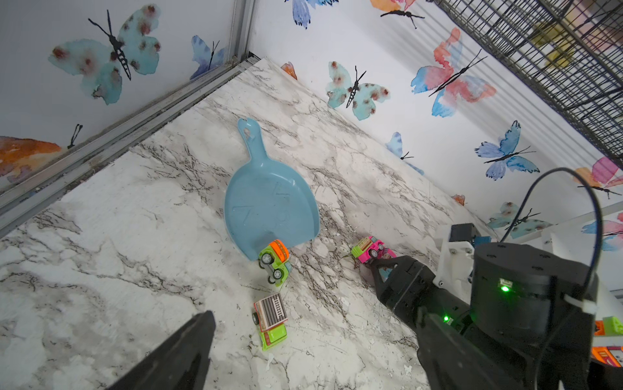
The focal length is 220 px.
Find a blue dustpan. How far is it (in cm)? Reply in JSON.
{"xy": [271, 207], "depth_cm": 33.4}
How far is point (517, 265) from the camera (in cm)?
14.6
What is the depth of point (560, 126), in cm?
42.1
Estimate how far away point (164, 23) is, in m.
0.349
